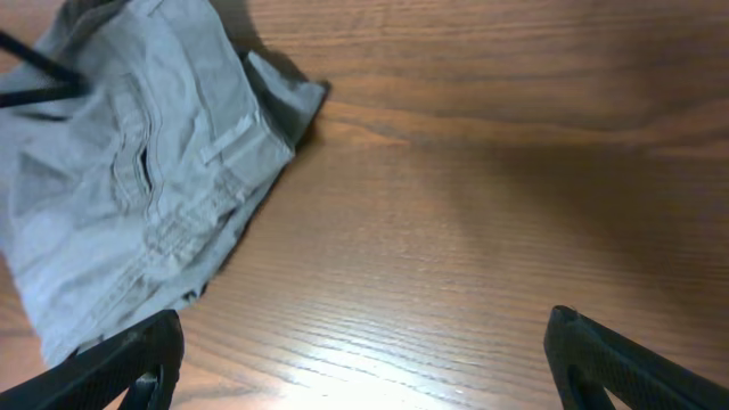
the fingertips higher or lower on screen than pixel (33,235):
lower
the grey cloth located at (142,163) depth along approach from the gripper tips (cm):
21.5
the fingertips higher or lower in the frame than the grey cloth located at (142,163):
lower
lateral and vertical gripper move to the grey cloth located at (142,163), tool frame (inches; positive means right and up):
-7.1, -1.0
